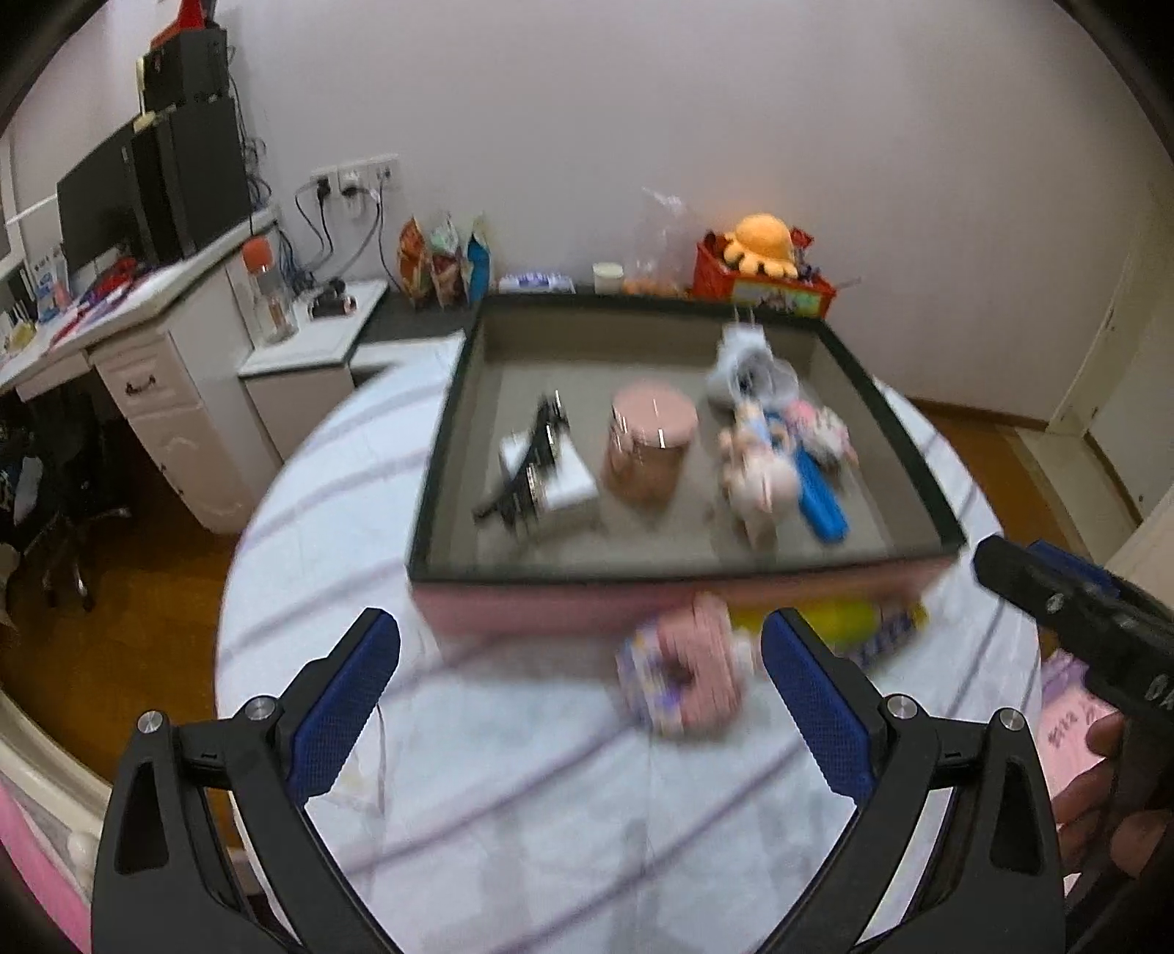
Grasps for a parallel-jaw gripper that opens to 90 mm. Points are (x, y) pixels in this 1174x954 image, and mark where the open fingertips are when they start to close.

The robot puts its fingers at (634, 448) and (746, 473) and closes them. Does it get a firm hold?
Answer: No

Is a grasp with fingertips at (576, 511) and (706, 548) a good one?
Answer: No

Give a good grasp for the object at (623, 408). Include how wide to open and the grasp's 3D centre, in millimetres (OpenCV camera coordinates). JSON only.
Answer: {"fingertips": [[588, 439], [703, 465]], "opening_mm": 66, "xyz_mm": [39, -18, 249]}

